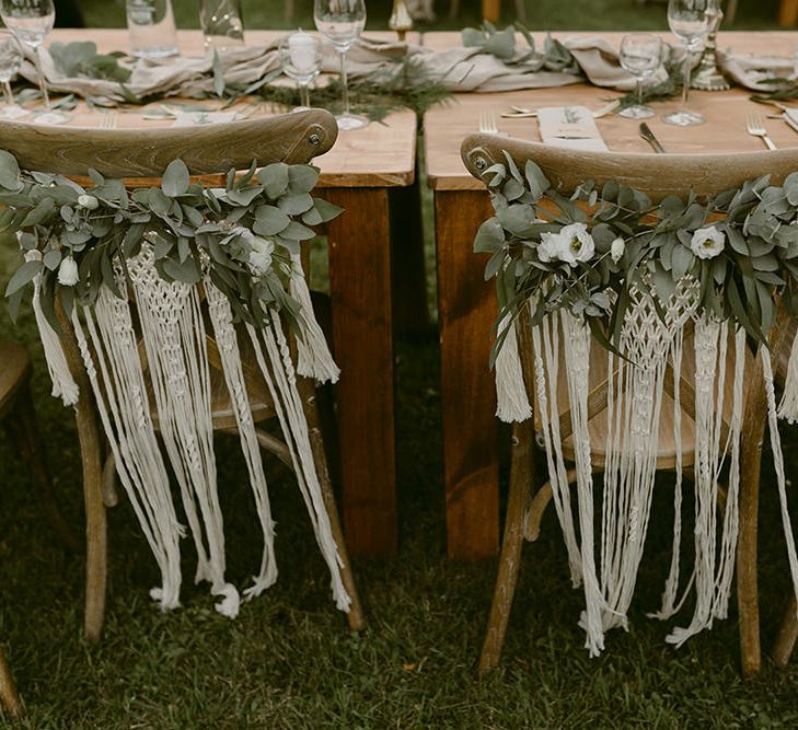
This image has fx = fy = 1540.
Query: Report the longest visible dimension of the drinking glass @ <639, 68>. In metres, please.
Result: 0.16
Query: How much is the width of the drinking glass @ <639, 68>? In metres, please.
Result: 0.07
